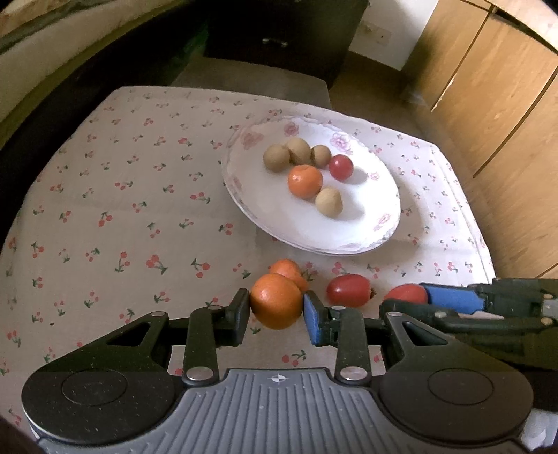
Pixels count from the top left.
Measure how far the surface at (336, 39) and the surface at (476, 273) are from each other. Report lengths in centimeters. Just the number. 91.1
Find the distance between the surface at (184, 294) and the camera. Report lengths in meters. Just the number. 0.187
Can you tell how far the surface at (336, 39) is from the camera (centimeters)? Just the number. 74.7
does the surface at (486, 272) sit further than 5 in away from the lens yes
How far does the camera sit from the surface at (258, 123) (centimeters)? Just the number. 26.6
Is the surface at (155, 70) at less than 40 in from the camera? yes
